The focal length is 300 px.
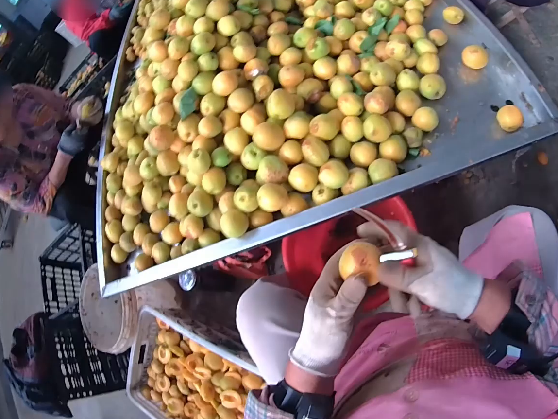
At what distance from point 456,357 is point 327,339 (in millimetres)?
174

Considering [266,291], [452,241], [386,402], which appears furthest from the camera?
[452,241]

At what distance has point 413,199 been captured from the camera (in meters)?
0.78

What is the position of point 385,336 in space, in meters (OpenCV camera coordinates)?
(0.164, 0.201, 0.418)

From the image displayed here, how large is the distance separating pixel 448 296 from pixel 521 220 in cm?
22.8

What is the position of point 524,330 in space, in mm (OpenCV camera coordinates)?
(257, 131, 218)

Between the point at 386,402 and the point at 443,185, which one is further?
the point at 443,185

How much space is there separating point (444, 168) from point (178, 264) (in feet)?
1.64

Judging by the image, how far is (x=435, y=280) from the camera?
0.26 metres

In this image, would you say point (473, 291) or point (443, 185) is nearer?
point (473, 291)

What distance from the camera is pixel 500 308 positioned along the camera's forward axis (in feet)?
0.77

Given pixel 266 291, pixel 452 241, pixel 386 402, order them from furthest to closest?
pixel 452 241 > pixel 266 291 > pixel 386 402

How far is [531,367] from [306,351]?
0.855ft

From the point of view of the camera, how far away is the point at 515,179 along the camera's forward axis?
70.3 cm

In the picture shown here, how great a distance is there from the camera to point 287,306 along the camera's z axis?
0.46 meters

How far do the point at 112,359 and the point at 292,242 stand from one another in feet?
3.40

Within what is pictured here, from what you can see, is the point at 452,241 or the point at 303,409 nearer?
the point at 303,409

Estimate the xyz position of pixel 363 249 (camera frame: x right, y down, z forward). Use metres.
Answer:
(0.084, 0.040, 0.292)

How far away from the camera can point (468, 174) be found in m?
0.77

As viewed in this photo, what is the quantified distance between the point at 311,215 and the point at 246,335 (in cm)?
22.4

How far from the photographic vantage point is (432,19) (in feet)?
1.82

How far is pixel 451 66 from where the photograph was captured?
1.600 feet

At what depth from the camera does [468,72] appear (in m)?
0.47
